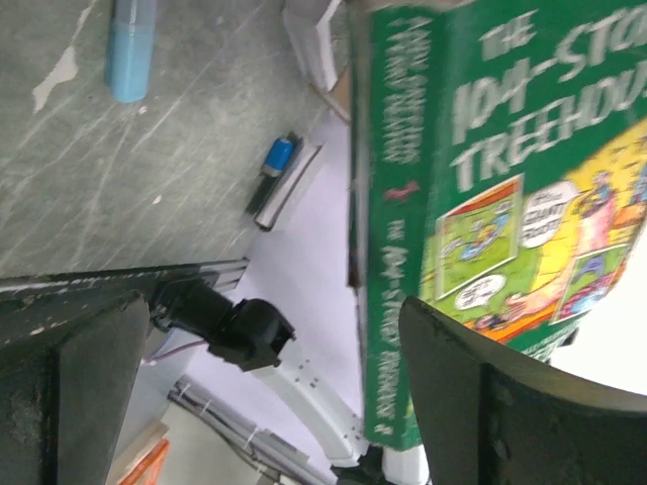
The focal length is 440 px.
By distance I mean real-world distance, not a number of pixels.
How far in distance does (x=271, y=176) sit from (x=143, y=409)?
45.9 cm

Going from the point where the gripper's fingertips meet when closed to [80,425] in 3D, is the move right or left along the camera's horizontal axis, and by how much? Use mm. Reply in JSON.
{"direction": "left", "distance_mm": 38}

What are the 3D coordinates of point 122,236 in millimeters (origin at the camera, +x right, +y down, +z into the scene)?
(-172, -5, 361)

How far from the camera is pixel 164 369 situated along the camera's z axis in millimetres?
714

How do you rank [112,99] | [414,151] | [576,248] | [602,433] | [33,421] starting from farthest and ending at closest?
[112,99]
[576,248]
[414,151]
[33,421]
[602,433]

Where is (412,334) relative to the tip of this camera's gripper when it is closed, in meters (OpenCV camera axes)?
(0.044, 0.009, -0.018)

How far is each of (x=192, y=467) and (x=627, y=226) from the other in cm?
90.9

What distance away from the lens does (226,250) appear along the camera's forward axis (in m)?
0.691

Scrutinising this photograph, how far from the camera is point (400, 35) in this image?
0.119 metres

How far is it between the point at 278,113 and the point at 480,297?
44.5 centimetres

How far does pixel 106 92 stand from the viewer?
253mm

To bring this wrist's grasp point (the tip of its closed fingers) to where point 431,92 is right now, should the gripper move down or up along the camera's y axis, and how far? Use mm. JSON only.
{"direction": "up", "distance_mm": 61}

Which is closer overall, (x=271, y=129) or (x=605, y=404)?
(x=605, y=404)

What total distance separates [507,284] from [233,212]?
1.567 feet

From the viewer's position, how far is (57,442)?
86mm

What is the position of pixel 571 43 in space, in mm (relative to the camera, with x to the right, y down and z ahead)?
(75, -60, 137)

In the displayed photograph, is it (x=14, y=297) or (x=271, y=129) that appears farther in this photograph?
(x=271, y=129)

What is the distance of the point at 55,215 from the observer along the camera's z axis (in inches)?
10.54

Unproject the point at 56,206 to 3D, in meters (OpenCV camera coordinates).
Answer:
(-0.171, -0.023, 0.264)

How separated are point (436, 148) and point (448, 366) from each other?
0.065m

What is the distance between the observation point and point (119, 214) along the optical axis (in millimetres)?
339

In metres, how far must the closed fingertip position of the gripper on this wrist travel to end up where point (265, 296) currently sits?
0.741

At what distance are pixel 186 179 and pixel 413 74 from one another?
336 mm

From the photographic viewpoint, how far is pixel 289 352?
566mm

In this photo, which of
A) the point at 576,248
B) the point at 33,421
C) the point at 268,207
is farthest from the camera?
the point at 268,207

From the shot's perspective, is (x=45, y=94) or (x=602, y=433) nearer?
(x=602, y=433)

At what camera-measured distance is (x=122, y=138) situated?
29.2 cm
